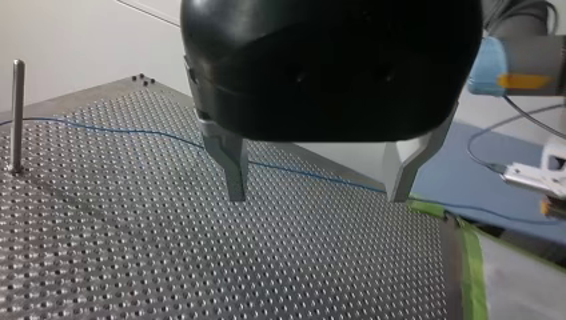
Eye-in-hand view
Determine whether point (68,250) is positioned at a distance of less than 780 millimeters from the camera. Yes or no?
yes

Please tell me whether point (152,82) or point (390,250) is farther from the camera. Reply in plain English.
Of point (152,82) and point (390,250), the more remote from the camera is point (152,82).

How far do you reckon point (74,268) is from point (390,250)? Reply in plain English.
The distance of point (74,268) from point (390,250) is about 483 millimeters.

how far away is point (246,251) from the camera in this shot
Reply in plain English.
Along the camera's viewing axis, point (246,251) is 573 millimeters out.

